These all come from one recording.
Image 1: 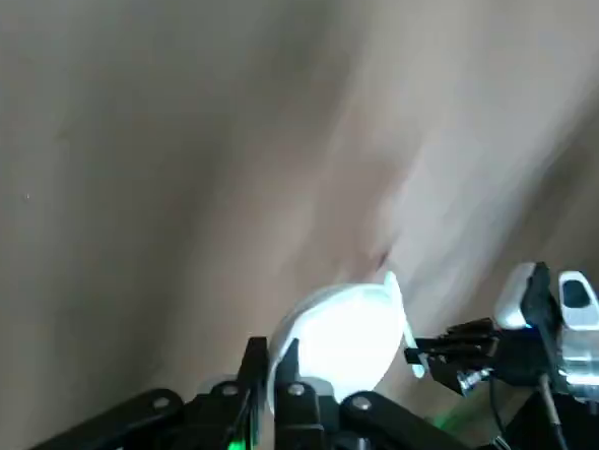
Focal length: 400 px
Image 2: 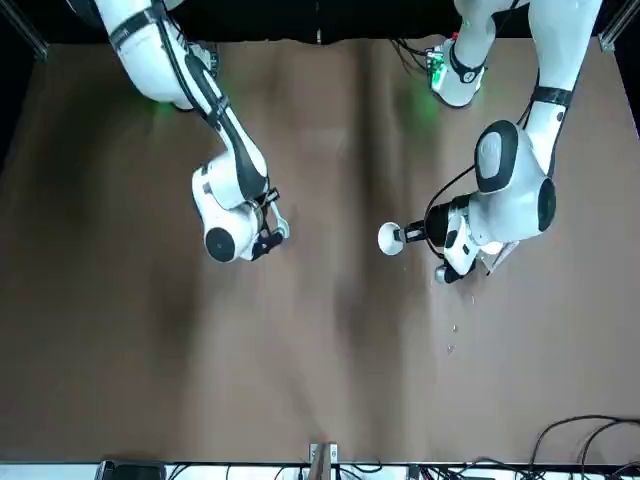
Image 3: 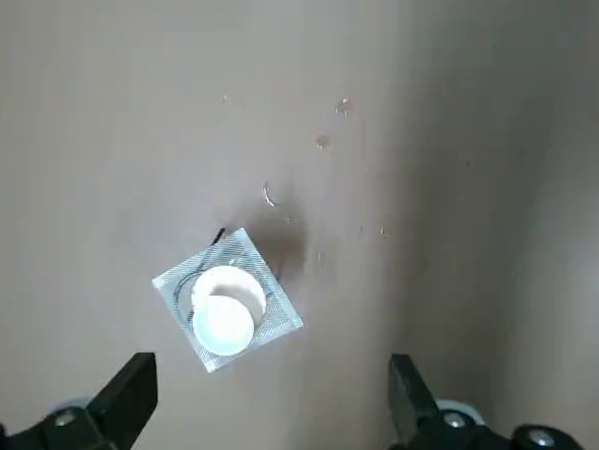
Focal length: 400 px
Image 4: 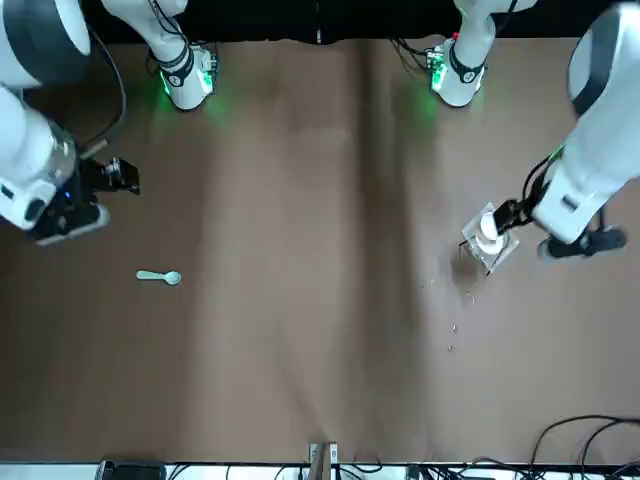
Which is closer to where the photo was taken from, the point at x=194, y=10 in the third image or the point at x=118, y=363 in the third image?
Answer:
The point at x=194, y=10 in the third image.
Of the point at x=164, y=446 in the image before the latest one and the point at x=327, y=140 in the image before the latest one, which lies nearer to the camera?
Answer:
The point at x=327, y=140 in the image before the latest one.
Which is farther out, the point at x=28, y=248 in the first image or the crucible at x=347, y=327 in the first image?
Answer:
The point at x=28, y=248 in the first image.
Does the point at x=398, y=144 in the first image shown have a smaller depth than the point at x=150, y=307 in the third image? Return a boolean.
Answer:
True
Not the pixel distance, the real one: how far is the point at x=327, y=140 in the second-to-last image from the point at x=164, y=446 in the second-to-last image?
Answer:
Approximately 543 millimetres.
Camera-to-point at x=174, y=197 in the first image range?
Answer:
Approximately 354 millimetres.
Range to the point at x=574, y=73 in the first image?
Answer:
Approximately 556 millimetres.
